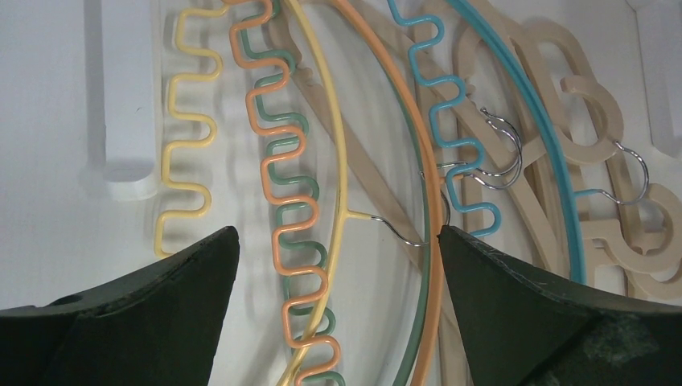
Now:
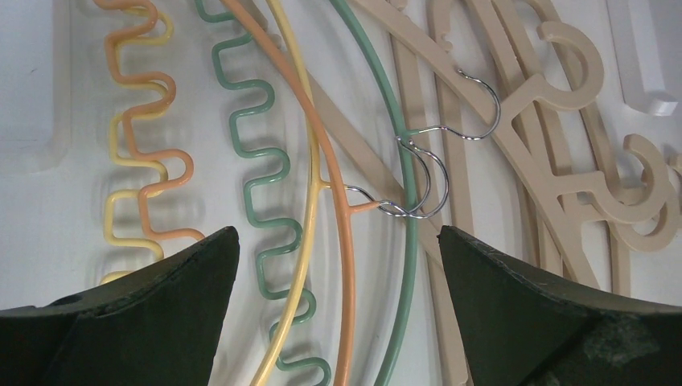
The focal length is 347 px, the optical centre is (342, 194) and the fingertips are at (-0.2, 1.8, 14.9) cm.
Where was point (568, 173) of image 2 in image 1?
[584, 219]
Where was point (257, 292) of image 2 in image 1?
[282, 311]
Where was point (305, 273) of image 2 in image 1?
[328, 294]
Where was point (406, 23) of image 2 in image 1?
[432, 66]
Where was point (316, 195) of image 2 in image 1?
[342, 222]
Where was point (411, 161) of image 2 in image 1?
[430, 199]
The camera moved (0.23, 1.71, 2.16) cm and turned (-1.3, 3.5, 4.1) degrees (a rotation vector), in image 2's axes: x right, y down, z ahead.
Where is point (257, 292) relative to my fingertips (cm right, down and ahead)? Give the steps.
Same point in image 1: (282, 311)
Lens distortion: small, but the shift is too small to rely on once the turn is undone
Estimated depth ≈ 23.0 cm
Right of the camera = (x - centre x) · depth / focal length = (257 - 342) · 23.0 / 347 = -5.6 cm
Down from the camera = (y - centre y) · depth / focal length = (292 - 194) · 23.0 / 347 = 6.5 cm
From the fingertips = (right, down, depth) - fingertips = (-5.6, 6.5, 23.0) - (-0.2, 1.8, 14.9) = (-5.4, 4.7, 8.1) cm
Between the fingers? no
